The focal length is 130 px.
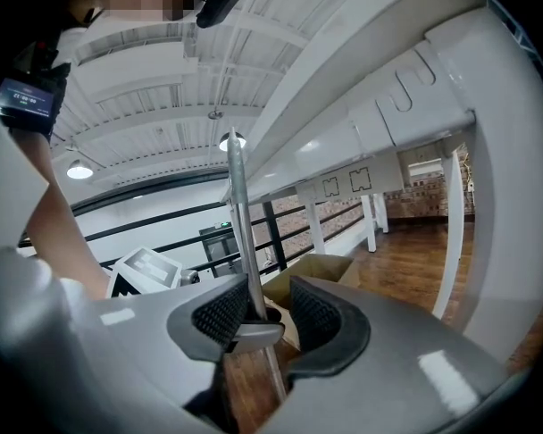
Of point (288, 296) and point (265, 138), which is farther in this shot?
point (288, 296)

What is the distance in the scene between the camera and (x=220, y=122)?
2667mm

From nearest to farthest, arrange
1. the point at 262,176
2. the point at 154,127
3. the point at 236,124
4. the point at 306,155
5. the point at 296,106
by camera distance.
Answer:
the point at 296,106
the point at 306,155
the point at 262,176
the point at 154,127
the point at 236,124

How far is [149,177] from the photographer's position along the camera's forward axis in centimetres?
394.1

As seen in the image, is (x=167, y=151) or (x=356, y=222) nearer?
(x=356, y=222)

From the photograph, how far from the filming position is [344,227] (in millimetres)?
1313

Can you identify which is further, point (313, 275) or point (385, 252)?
point (385, 252)

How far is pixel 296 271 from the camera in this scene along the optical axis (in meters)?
0.726

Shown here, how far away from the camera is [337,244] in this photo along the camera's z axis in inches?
47.81

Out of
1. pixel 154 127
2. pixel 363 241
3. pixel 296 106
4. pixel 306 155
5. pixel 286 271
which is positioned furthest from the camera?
pixel 154 127

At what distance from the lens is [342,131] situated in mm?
83

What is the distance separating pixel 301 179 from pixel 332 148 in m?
0.054

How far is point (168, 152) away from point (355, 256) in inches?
193.02

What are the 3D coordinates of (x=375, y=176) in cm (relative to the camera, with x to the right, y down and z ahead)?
(31.2, -11.8, 33.8)

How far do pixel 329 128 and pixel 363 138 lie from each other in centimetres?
3.0

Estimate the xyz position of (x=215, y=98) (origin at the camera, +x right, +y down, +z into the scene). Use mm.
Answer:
(-1051, -2211, 1917)

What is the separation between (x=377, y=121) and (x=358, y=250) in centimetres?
139.6

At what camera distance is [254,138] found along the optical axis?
0.459 feet

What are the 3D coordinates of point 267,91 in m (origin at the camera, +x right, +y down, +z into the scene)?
(-0.076, -2.478, 2.075)

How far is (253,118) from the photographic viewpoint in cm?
259.2

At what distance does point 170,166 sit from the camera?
3977mm

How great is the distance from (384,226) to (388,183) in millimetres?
1360

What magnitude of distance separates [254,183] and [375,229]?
1.784m
